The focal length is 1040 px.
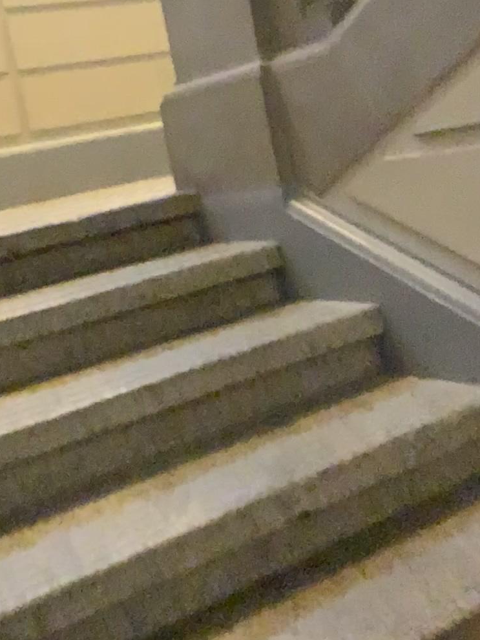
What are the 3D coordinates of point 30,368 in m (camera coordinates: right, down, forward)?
(-0.44, 0.10, 2.20)

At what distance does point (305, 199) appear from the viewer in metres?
2.47

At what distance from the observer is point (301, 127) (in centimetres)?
244

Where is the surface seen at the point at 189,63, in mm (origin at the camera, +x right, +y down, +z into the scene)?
(-133, -679, 2713)

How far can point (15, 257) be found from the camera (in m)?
2.56

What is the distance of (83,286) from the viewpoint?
238cm

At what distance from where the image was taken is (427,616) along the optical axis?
5.03 ft

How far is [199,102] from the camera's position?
2677 mm

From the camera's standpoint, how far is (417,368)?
225 centimetres

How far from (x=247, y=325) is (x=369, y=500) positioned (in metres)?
0.56

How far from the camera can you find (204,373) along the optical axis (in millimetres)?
2051

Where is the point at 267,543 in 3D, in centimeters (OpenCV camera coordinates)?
(5, 37, 176)

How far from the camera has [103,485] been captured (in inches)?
76.2
